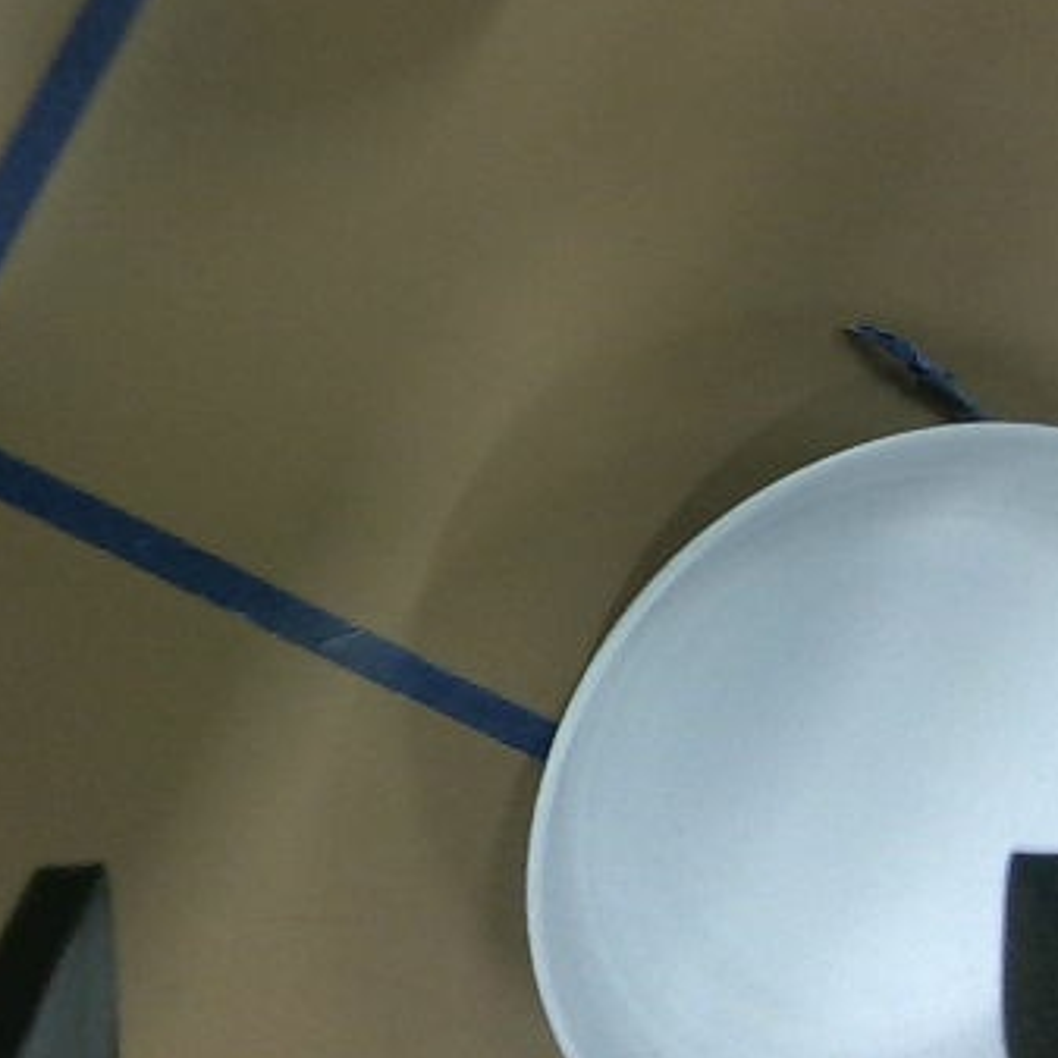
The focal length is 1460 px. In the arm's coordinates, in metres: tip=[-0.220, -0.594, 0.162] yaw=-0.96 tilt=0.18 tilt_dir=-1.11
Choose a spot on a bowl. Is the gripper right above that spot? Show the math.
Bowl: at (962, 645)
Going straight down, the gripper lands at: (363, 530)
Gap right in the picture ≈ 0.142 m
Gap up in the picture ≈ -0.038 m
Picture right, in the arm's axes = (cos(yaw), sin(yaw)) = (cos(-0.96), sin(-0.96)) = (0.574, -0.819)
Picture up, in the arm's axes = (-sin(yaw), cos(yaw)) = (0.819, 0.574)
Move = gap right · picture right + gap up · picture up = 0.142 · (0.574, -0.819) + (-0.038) · (0.819, 0.574) = (0.050, -0.138) m
Goal = tip + move = (-0.220, -0.594) + (0.050, -0.138) = (-0.170, -0.732) m
Length of the move = √(0.050² + (-0.138)²) = 0.147 m
Lined up (within 0.02 m)? 0.147 ≥ 0.02, so no
